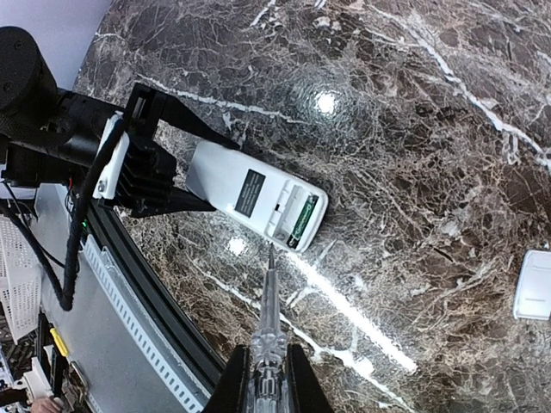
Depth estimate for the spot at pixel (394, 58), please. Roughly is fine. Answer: 20cm
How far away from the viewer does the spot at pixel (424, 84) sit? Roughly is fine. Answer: 19cm
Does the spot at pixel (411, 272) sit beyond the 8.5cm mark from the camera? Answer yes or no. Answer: yes
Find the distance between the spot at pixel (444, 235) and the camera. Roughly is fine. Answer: 18cm
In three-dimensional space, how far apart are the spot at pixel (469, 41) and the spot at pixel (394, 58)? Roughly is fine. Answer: 6cm
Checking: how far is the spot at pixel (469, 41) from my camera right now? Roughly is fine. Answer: 16cm
